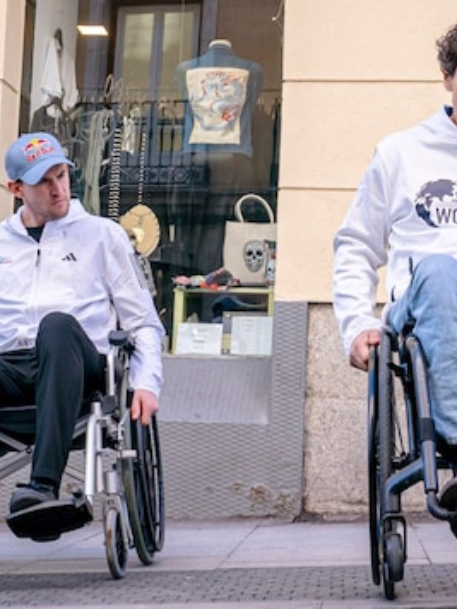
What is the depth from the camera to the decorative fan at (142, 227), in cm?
770.3
